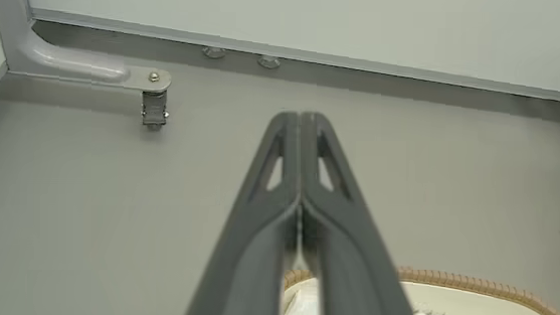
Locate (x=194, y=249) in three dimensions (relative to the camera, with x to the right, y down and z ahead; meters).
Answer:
(-0.099, 0.106, 0.598)

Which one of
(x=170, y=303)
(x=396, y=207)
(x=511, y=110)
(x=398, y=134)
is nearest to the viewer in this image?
(x=170, y=303)

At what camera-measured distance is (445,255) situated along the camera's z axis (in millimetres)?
655

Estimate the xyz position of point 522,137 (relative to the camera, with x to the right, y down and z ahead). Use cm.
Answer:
(42.2, -3.6, 84.5)

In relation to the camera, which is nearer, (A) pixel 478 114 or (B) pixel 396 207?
(B) pixel 396 207

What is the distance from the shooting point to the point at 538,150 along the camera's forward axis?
2.726ft

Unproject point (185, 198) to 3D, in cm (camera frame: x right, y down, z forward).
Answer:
(-11.9, 5.1, 64.1)

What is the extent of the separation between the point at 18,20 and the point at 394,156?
551mm

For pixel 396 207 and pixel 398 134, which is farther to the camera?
pixel 398 134

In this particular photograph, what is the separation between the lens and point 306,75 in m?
0.855

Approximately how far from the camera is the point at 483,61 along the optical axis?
2.563 ft

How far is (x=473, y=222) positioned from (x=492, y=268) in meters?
0.069

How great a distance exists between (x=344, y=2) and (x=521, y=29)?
28.2cm

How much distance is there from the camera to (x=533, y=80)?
2.644 feet

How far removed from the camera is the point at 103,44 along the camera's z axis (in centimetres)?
80.2

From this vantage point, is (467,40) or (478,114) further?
(478,114)

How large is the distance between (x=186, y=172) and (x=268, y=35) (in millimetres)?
247

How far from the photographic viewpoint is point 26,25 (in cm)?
60.3

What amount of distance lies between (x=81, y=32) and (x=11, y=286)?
42.8cm

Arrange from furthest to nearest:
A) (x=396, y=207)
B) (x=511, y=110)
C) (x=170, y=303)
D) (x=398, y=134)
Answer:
(x=511, y=110) → (x=398, y=134) → (x=396, y=207) → (x=170, y=303)

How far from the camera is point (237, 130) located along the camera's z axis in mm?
738

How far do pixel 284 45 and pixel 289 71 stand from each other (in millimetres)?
99

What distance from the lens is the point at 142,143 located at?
27.05 inches
